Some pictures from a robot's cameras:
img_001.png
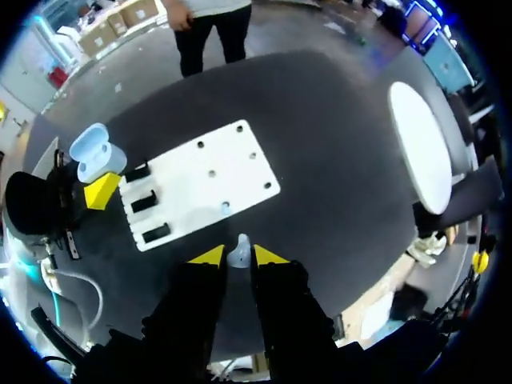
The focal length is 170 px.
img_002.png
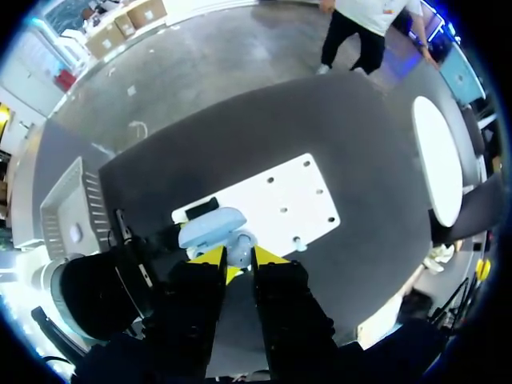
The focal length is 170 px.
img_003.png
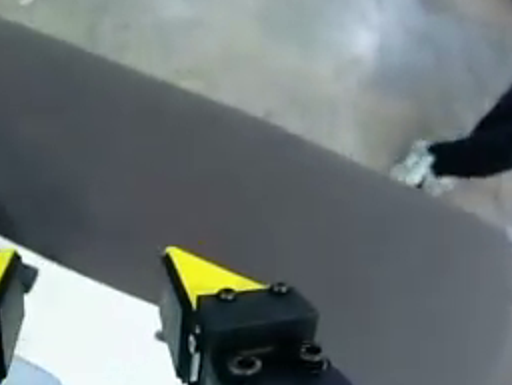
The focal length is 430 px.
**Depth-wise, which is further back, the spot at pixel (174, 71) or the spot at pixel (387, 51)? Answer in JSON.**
{"answer": "spot at pixel (387, 51)"}

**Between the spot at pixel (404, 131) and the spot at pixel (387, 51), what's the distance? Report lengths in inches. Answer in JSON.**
{"answer_in": 13.6}

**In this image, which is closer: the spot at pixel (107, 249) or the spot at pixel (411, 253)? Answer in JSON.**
{"answer": "spot at pixel (107, 249)"}

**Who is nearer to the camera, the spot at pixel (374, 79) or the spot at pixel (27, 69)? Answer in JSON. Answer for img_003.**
{"answer": "spot at pixel (27, 69)"}

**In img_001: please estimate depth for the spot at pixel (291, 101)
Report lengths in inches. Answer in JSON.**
{"answer_in": 13.4}

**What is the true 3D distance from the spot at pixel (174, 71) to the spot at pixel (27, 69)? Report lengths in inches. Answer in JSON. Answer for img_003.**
{"answer_in": 36.5}

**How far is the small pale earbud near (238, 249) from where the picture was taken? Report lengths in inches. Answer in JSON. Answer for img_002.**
{"answer_in": 4.3}

